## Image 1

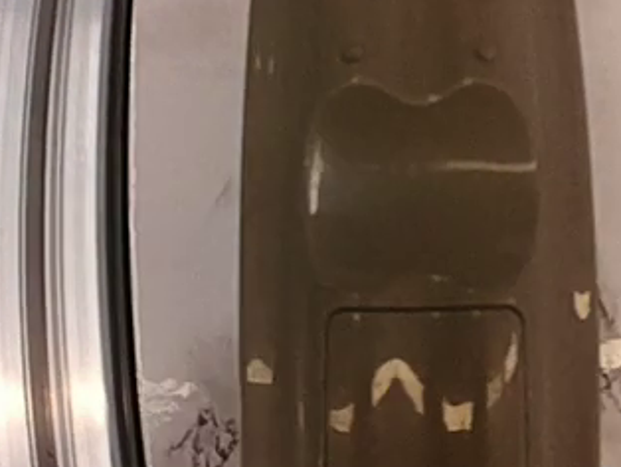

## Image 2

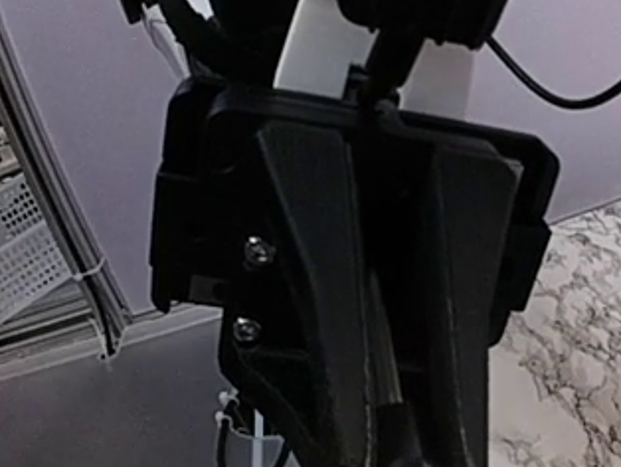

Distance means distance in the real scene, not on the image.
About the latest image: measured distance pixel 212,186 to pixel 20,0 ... 557 mm
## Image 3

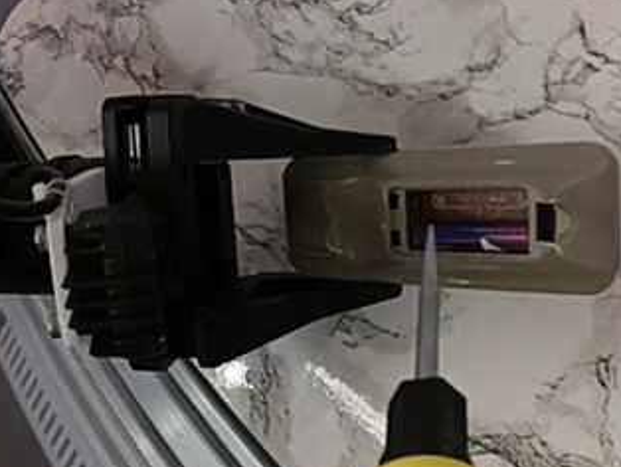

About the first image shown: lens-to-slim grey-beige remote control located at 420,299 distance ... 79 mm
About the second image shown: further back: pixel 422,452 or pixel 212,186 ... pixel 212,186
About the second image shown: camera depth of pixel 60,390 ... 662 mm
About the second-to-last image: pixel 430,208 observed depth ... 137 mm
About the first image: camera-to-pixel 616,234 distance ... 156 mm
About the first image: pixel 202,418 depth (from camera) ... 140 mm
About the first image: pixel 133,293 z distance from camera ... 143 mm
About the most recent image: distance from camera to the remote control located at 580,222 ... 196 mm
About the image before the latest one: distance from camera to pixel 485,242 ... 132 mm
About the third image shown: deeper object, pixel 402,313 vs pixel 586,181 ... pixel 402,313
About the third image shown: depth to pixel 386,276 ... 246 mm
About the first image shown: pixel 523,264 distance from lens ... 79 mm
